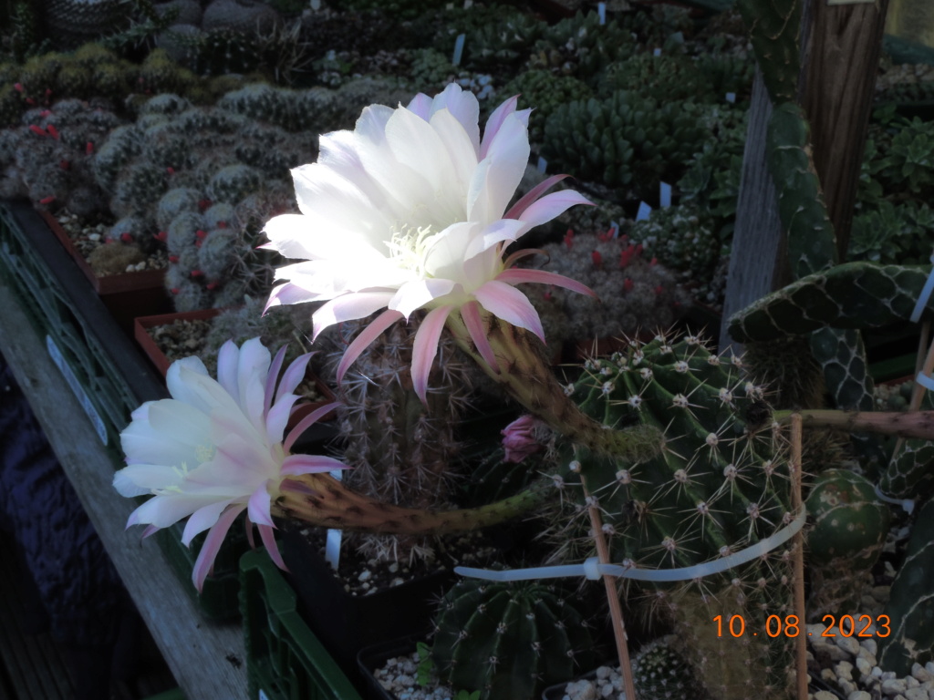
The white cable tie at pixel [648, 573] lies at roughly 485 millimeters from the camera.
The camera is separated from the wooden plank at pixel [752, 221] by 700 millimeters.
